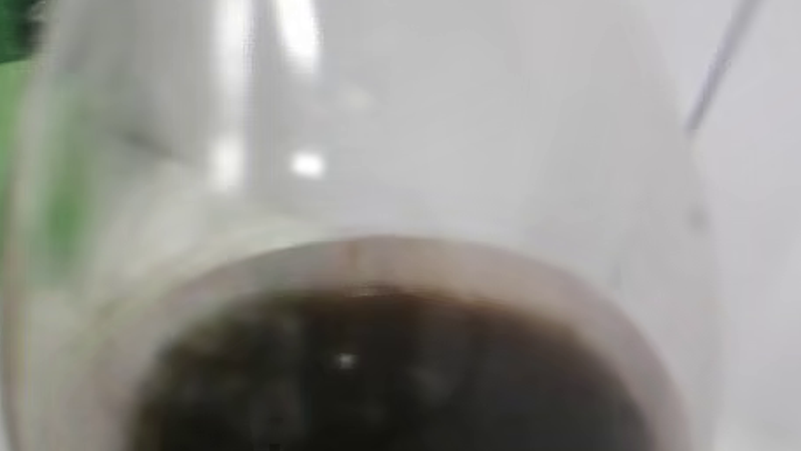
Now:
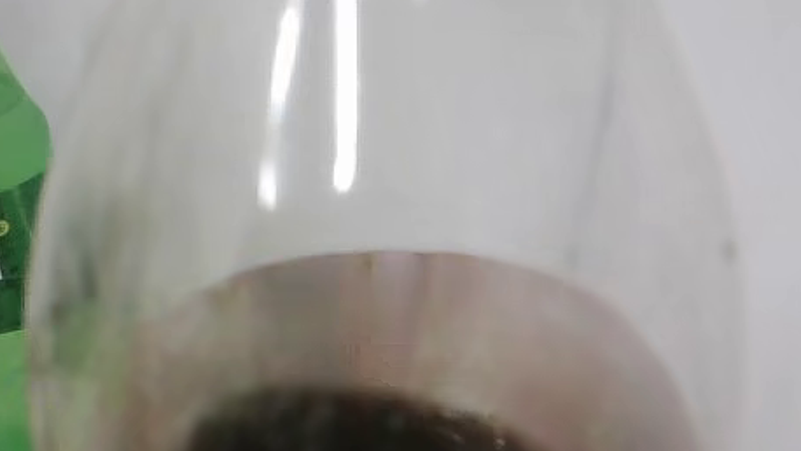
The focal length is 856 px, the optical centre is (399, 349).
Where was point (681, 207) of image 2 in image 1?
out of view
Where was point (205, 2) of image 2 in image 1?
out of view
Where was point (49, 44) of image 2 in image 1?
out of view
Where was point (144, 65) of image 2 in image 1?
out of view
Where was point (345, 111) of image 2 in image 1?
out of view
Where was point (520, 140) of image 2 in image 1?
[688, 28]
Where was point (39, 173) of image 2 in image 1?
out of view
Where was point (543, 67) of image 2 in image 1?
out of view
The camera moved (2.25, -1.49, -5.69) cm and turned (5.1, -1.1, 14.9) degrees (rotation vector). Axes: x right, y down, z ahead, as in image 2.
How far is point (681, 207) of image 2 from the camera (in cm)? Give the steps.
In image 1: out of view, so can't triangulate
Depth: about 32.2 cm
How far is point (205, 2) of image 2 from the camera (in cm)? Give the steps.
In image 1: out of view, so can't triangulate
Depth: about 34.3 cm
